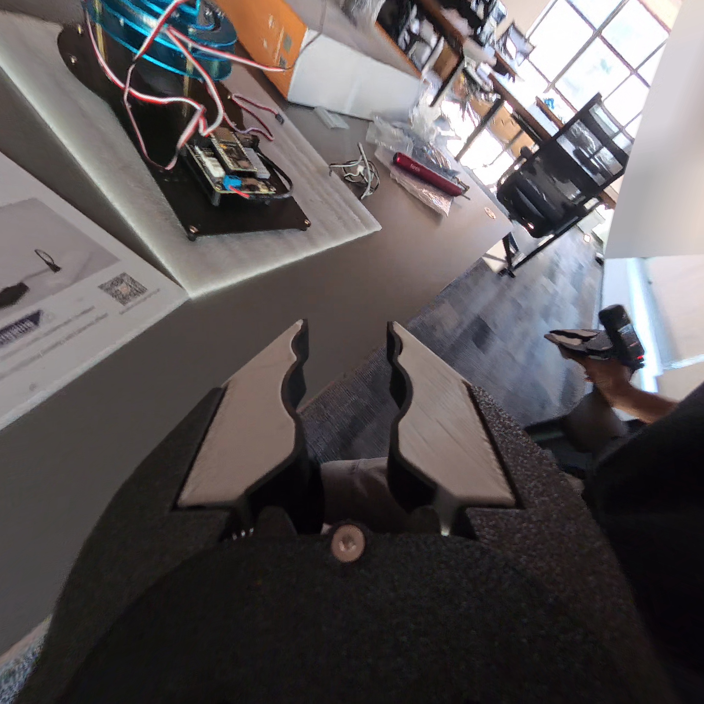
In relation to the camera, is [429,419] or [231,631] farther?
[429,419]

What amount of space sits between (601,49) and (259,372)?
6954mm

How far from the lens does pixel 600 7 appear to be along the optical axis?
404.2 centimetres

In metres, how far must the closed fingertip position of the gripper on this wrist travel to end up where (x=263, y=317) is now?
0.128

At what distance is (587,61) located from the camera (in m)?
4.331

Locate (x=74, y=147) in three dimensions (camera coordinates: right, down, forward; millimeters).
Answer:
(-222, -163, 236)

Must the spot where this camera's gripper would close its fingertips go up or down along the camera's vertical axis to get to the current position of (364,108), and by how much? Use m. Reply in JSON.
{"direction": "up", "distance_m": 0.438}

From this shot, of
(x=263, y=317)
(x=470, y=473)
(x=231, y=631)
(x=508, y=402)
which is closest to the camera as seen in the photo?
(x=231, y=631)

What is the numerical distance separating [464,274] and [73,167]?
211.4cm

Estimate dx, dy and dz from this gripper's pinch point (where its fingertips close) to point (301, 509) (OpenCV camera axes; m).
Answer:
(-0.059, 0.197, 0.191)

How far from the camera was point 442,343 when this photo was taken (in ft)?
5.102

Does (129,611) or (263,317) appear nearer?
(129,611)

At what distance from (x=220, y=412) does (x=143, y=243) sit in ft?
0.722

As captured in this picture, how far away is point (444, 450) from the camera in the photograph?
7.3 centimetres

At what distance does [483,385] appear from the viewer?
1.566m

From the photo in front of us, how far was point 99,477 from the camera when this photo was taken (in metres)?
0.158

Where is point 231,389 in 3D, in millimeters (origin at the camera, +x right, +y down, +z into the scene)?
(-37, 12, 91)

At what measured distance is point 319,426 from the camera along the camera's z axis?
3.307ft

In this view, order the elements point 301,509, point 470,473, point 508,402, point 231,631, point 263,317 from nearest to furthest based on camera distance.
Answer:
point 231,631, point 470,473, point 263,317, point 301,509, point 508,402

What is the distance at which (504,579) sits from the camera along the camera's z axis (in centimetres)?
4.7

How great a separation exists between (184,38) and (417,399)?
0.353m

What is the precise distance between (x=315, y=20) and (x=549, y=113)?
3870 millimetres

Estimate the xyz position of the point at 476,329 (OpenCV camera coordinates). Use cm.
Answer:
(75.0, -13.6, 178.6)

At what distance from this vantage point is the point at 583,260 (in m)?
3.978

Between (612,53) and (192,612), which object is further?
(612,53)

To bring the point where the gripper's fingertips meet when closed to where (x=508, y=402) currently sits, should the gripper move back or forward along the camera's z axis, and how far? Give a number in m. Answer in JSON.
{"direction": "forward", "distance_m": 1.453}

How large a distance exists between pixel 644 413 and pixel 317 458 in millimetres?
799
